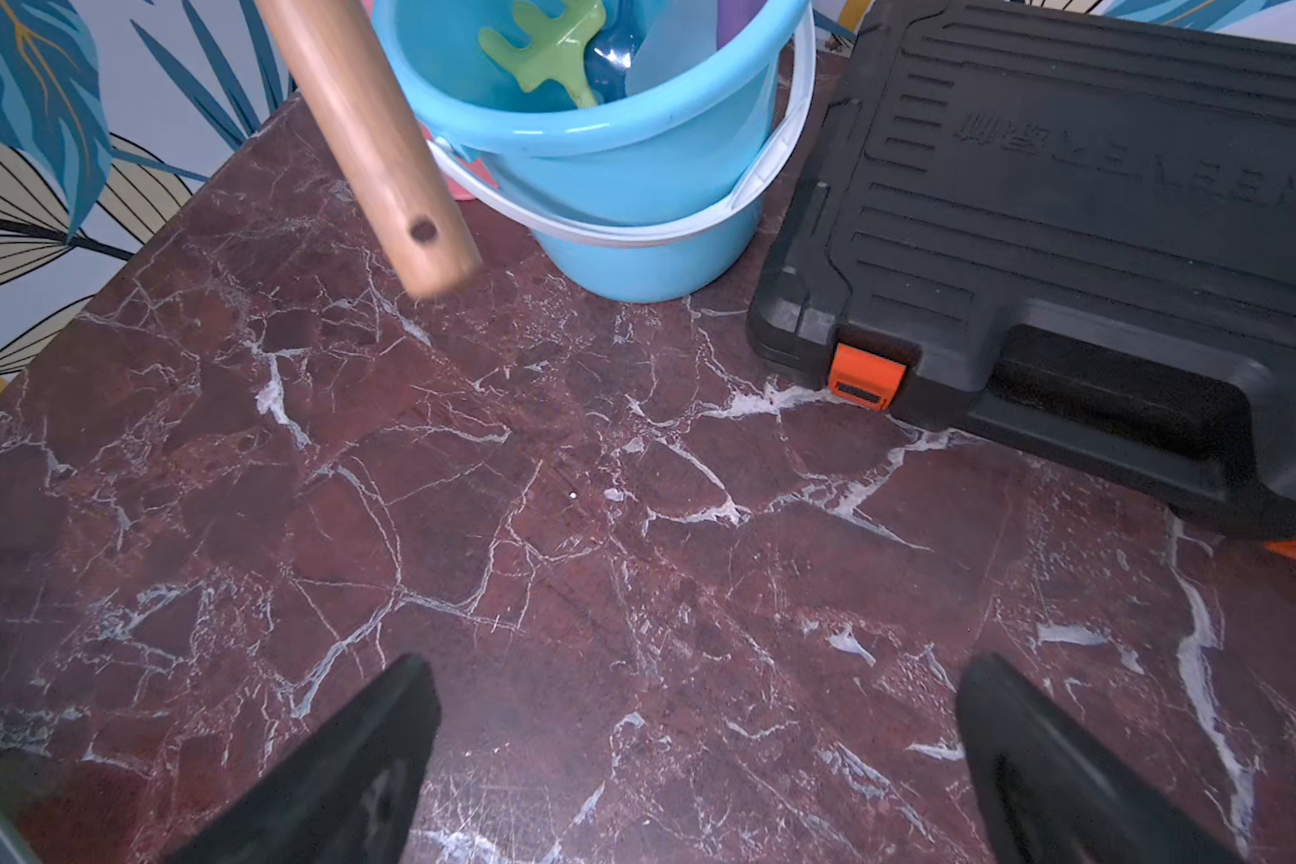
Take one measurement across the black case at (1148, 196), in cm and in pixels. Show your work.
Real size ≈ 26.6 cm
Endpoints: (1108, 477), (1172, 29)
Size in the image = √((1172 − 1108)² + (477 − 29)²) = 453 px
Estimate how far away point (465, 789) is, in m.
0.29
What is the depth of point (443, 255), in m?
0.15
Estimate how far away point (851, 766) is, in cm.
27.5
